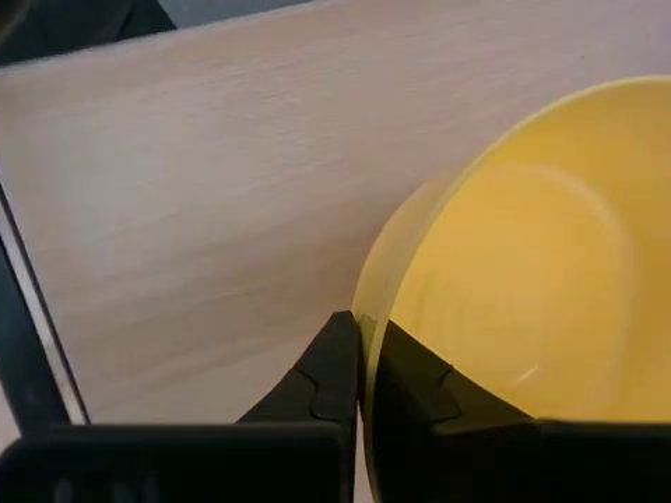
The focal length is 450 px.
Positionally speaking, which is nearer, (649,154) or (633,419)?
(649,154)

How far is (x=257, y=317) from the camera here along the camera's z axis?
5.56 inches

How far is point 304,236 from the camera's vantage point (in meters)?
0.144

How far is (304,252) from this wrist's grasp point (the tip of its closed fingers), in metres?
0.043

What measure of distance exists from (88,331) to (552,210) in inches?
5.54

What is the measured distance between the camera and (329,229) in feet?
0.480

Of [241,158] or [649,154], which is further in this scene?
[241,158]

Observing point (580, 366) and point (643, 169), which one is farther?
point (580, 366)

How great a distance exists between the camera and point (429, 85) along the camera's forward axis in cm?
15.4

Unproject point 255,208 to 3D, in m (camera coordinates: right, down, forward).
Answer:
(-0.025, -0.013, 0.140)

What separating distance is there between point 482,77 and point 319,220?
76 mm

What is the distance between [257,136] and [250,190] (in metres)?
0.017

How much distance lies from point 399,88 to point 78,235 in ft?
0.360

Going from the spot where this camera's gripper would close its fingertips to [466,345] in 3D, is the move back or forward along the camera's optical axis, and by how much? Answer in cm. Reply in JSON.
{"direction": "forward", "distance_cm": 2.6}

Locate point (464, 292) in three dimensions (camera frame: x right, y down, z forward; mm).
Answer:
(38, 12, 134)

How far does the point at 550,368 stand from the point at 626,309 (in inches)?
1.21

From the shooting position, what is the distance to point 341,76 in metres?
0.146

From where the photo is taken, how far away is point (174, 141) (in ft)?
0.440

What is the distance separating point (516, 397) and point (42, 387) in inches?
5.07

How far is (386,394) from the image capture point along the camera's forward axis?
7.8cm

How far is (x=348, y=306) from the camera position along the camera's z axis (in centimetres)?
14.8

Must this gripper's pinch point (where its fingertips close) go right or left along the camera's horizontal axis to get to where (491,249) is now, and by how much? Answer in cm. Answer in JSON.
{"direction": "right", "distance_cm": 3.9}

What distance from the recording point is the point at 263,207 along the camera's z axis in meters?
0.141

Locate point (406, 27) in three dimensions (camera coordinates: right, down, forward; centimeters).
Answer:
(2.3, -7.4, 15.1)

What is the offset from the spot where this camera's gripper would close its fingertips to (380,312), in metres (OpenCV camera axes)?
(0.003, -0.009, -0.024)
